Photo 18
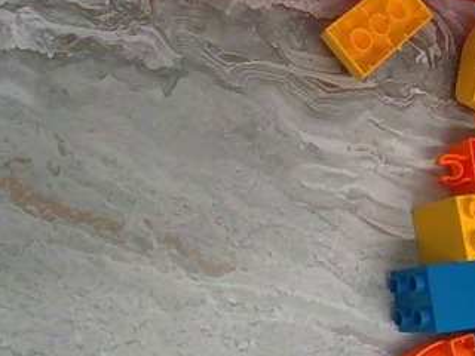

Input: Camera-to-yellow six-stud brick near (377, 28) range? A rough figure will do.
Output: It's about 31 cm away.
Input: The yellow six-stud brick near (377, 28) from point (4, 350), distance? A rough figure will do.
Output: They're about 24 cm apart.
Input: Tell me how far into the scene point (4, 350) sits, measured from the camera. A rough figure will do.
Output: Point (4, 350) sits about 24 cm away.
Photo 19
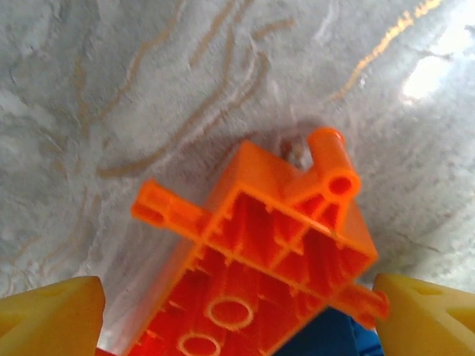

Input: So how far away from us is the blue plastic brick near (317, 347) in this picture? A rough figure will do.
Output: That's 10 cm.
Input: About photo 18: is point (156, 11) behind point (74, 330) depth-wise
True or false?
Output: true
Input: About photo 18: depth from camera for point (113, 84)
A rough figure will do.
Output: 28 cm or so.
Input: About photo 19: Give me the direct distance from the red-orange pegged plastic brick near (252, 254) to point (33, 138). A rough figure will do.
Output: They're about 6 cm apart.
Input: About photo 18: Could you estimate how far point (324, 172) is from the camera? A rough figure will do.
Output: Around 30 cm.
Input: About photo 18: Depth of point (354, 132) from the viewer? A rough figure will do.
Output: Depth: 31 cm.
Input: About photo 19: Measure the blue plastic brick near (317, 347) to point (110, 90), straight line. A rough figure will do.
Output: Estimated: 9 cm.
